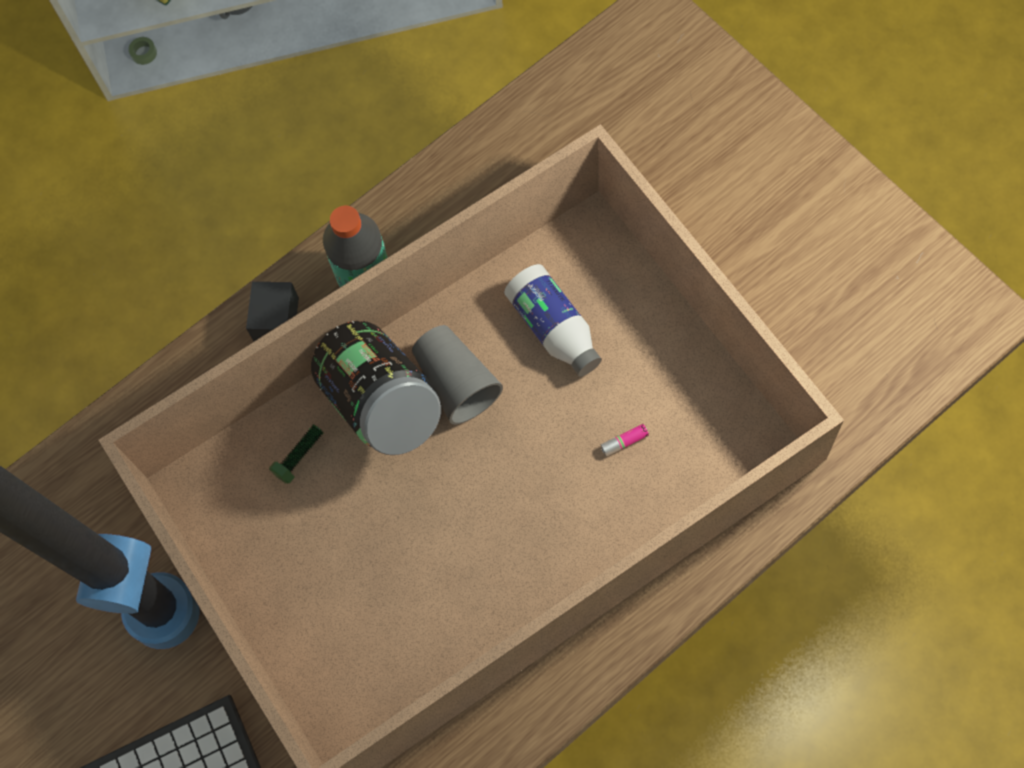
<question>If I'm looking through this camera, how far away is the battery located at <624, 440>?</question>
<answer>1.54 m</answer>
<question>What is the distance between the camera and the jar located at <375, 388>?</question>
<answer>1.45 m</answer>
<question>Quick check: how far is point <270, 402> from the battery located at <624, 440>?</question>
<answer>0.38 m</answer>
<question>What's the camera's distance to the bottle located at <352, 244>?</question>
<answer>1.52 m</answer>
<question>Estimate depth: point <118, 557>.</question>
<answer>1.32 m</answer>
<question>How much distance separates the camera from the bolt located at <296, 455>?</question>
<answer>1.55 m</answer>
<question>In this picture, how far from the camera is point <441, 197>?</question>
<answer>1.67 m</answer>
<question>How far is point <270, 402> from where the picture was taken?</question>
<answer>1.59 m</answer>
